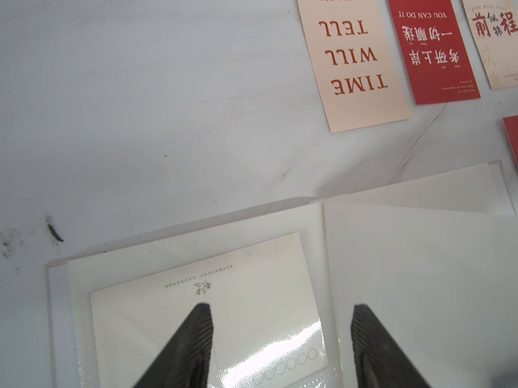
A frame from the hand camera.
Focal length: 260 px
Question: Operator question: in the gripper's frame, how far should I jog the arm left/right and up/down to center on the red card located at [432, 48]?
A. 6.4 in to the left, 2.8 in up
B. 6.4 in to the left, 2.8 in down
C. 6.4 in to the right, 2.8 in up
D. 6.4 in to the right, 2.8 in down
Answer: C.

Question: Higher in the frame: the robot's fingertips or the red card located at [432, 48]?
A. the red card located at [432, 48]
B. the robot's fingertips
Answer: A.

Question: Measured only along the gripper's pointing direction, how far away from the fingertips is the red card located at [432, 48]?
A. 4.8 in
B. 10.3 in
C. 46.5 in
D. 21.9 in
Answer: B.

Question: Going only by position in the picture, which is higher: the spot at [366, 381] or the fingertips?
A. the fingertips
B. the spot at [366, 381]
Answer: A.

